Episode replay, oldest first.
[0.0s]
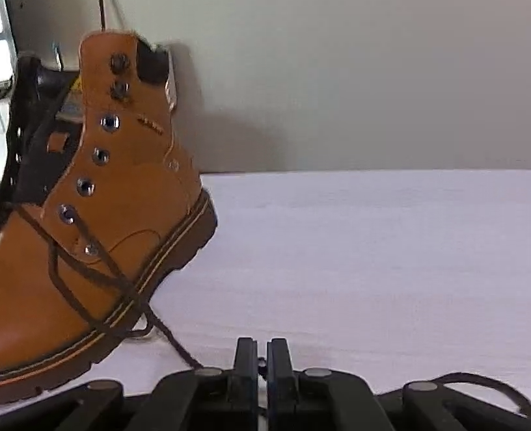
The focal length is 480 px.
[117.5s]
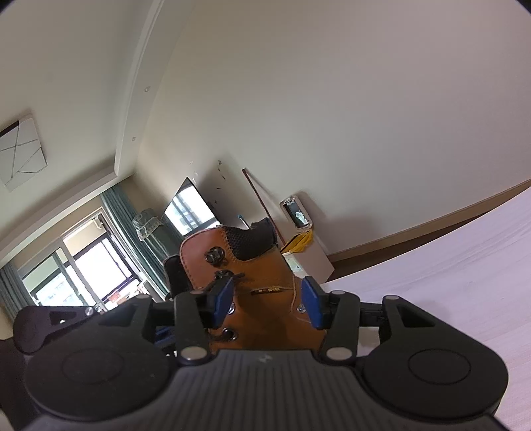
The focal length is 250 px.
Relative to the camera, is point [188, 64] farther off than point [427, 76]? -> yes
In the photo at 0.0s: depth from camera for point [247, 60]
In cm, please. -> 168
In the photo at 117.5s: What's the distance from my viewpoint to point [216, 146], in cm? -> 202
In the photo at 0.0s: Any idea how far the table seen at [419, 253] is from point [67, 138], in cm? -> 25
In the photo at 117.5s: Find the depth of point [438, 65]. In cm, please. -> 77
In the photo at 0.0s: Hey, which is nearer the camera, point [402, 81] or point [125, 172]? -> point [125, 172]
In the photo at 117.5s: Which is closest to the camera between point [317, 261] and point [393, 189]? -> point [393, 189]
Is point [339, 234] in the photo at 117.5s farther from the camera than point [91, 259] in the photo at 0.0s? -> yes
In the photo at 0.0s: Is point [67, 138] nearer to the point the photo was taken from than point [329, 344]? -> no
